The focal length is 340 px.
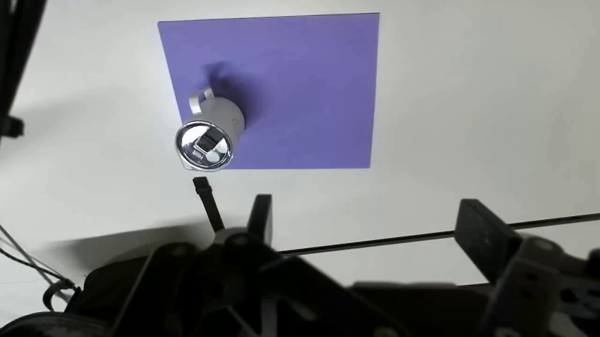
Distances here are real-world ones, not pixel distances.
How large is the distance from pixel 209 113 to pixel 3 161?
1.549ft

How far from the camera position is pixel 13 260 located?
81.6 cm

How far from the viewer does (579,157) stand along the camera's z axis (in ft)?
1.988

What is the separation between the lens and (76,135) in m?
0.625

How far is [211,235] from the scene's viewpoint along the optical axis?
74.6 centimetres

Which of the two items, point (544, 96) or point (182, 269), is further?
point (544, 96)

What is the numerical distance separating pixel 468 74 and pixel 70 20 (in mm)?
612

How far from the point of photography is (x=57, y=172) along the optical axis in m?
0.672

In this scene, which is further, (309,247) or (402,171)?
(309,247)

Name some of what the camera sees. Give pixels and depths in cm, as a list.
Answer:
- mug [228, 114]: 53.0 cm
- lid [204, 144]: 51.2 cm

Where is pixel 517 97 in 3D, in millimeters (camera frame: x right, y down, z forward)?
(345, -117, 551)

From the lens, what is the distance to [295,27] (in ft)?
1.664

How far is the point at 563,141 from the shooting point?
590 millimetres

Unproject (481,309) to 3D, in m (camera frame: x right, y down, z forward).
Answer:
(0.046, 0.036, 0.089)

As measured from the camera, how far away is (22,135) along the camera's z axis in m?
0.629

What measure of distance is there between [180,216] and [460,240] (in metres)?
0.655

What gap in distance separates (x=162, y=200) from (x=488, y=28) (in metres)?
0.646

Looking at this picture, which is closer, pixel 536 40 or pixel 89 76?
pixel 536 40
